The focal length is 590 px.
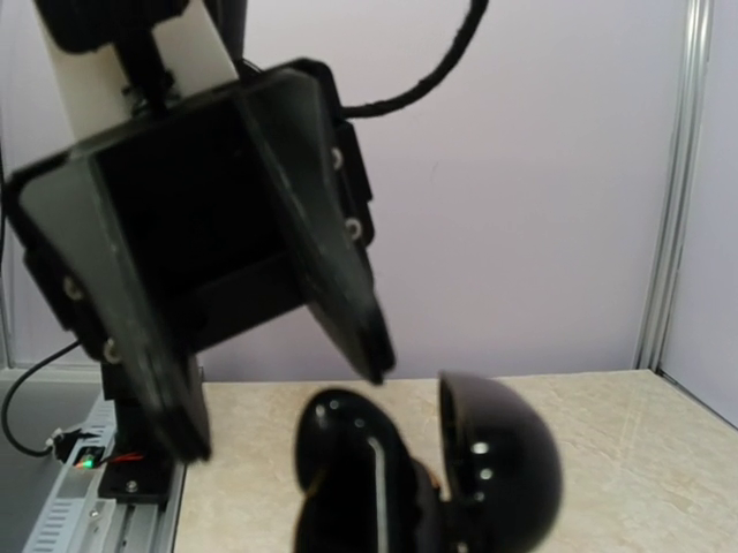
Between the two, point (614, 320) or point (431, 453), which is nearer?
point (431, 453)

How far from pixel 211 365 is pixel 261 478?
28.9 cm

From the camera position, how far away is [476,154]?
81.4 cm

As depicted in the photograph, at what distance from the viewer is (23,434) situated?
0.611m

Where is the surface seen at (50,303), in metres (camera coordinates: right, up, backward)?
(-0.086, -0.007, -0.151)

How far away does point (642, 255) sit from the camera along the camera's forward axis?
0.912m

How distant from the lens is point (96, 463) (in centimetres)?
57.2

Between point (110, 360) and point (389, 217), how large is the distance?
0.682 metres

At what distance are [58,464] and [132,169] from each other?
1.778 ft

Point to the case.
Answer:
(352, 472)

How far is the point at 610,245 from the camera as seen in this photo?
2.936 feet

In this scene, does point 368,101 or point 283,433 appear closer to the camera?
point 283,433

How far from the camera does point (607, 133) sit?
2.757 ft

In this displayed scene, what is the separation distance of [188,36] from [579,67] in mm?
768

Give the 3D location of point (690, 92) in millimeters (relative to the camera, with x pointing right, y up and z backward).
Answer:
(513, 289, -830)

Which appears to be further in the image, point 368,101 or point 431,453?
point 368,101

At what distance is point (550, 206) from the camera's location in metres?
0.856

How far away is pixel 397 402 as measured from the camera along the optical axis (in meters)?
0.767
